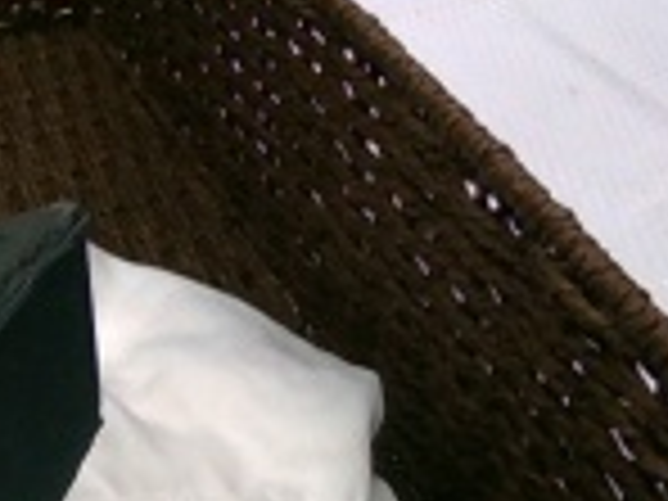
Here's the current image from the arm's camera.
need distance the spot at pixel (x=69, y=60) to the spot at pixel (x=169, y=412)
A. 16.7 centimeters
B. 25.4 centimeters
C. 11.0 centimeters
D. 38.5 centimeters
Answer: B
which is deeper the spot at pixel (x=327, y=399) or the spot at pixel (x=286, y=151)
A. the spot at pixel (x=327, y=399)
B. the spot at pixel (x=286, y=151)
Answer: B
Out of the spot at pixel (x=539, y=227) and the spot at pixel (x=255, y=381), which one is the farther away?
A. the spot at pixel (x=255, y=381)
B. the spot at pixel (x=539, y=227)
Answer: A
Am I right that the spot at pixel (x=169, y=412) is closer to the camera than the spot at pixel (x=155, y=42), or not?
A. Yes
B. No
Answer: A
Give the 3D distance separating the spot at pixel (x=155, y=42) and the spot at pixel (x=286, y=151).
A. 1.1 centimeters
B. 11.1 centimeters
C. 5.1 centimeters
D. 2.4 centimeters
Answer: B
